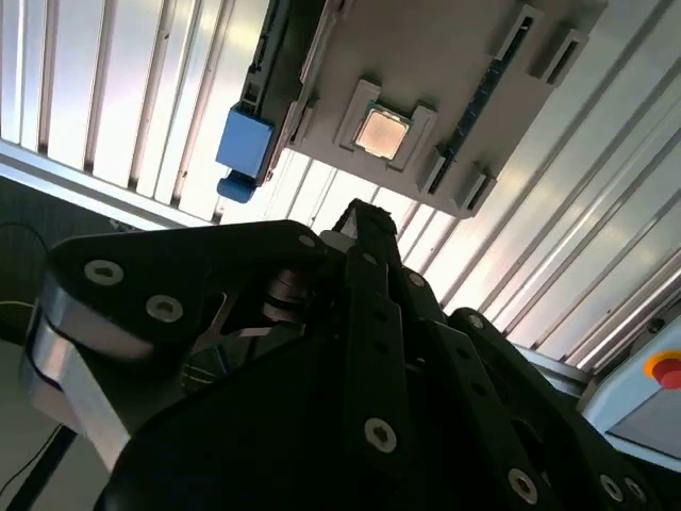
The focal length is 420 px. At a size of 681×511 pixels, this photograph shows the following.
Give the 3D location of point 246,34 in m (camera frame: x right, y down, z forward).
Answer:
(-0.069, -0.163, 0.313)

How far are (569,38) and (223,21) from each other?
0.796ft

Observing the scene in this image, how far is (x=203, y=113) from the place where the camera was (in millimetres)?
345

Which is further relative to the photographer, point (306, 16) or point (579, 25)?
point (579, 25)

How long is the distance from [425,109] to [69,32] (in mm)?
276

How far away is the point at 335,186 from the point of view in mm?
373

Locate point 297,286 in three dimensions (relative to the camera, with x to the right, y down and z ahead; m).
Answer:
(-0.011, 0.009, 0.112)

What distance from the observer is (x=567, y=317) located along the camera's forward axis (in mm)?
435

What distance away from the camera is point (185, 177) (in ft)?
1.244

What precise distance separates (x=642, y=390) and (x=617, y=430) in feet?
0.239

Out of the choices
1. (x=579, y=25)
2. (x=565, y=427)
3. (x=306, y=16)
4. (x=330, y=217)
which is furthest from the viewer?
(x=330, y=217)

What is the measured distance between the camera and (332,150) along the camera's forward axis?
34.5 cm

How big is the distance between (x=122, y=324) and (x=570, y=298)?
1.460 feet

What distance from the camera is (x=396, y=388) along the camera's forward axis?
7.8 centimetres

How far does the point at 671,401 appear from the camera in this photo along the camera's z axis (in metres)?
0.436

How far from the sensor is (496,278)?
16.32 inches

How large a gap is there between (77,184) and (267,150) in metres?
0.285

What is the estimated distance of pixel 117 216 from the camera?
15.58 inches

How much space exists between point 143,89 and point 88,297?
0.323 m

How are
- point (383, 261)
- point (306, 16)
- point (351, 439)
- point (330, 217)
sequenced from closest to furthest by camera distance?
point (351, 439), point (383, 261), point (306, 16), point (330, 217)

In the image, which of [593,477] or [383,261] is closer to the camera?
[593,477]

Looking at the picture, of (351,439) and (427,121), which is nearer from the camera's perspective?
(351,439)

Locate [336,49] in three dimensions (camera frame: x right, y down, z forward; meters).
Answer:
(-0.002, -0.148, 0.306)
